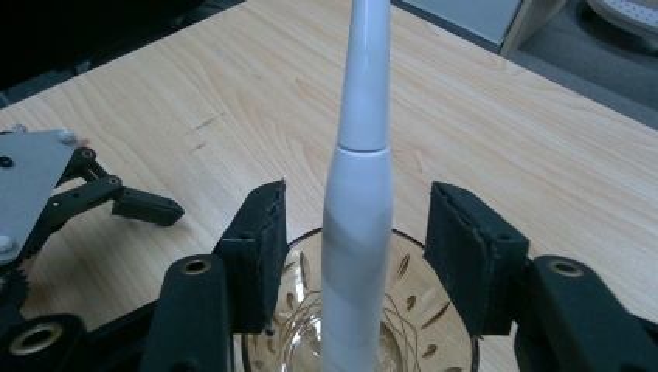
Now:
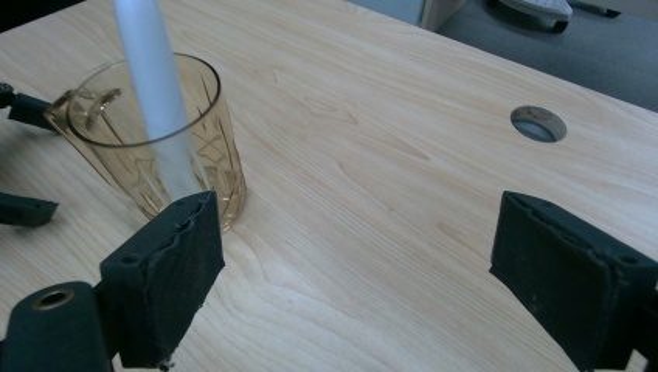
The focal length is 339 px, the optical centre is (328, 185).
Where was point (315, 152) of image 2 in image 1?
hidden
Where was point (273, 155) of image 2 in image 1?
hidden
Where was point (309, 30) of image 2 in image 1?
[450, 92]
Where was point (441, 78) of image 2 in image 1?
[636, 186]
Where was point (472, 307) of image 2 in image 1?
out of view
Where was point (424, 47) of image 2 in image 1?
[603, 133]
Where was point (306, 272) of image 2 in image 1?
out of view
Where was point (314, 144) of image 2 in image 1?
hidden
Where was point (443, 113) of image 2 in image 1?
[652, 249]
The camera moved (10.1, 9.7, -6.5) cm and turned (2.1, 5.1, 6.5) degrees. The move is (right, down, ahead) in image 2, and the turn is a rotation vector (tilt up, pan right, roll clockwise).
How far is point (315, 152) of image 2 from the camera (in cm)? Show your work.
Same point in image 1: hidden, so can't triangulate
Depth ≈ 28.6 cm
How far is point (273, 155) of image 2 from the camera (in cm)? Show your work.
Same point in image 1: hidden, so can't triangulate
Depth ≈ 28.4 cm
